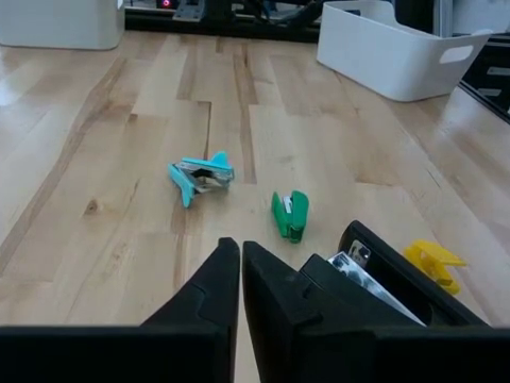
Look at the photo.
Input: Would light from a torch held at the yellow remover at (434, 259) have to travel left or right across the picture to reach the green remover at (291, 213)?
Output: left
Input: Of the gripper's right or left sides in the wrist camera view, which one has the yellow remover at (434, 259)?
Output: right
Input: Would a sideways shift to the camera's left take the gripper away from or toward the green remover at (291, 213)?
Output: away from
